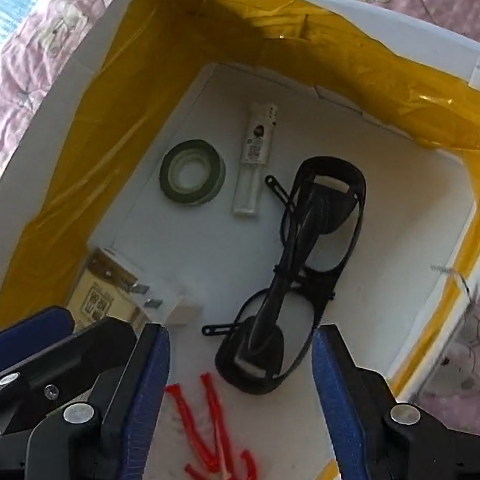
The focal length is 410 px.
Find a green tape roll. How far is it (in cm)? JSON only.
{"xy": [192, 172], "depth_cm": 29.1}
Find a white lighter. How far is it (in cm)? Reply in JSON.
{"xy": [257, 168], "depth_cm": 27.8}
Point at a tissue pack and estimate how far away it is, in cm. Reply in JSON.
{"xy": [101, 294], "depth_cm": 27.6}
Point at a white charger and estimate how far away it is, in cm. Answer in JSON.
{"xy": [168, 307], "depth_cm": 24.1}
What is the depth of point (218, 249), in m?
0.28
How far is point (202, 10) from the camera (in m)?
0.23
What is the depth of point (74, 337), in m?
0.13
